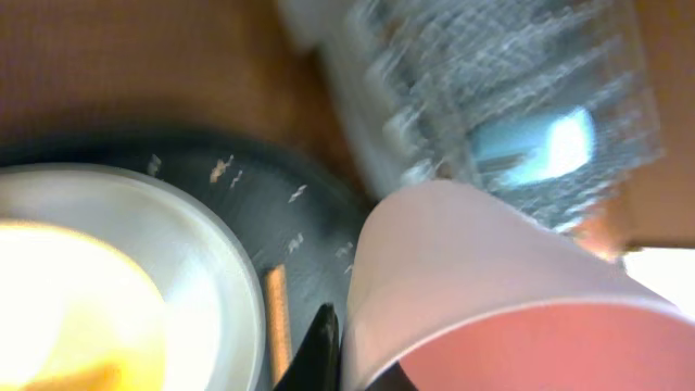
The distance between the lens and point (642, 40) is 598 mm.
The distance between the lens and point (179, 92) is 226 mm.
The distance between the lens and point (72, 101) is 191 mm.
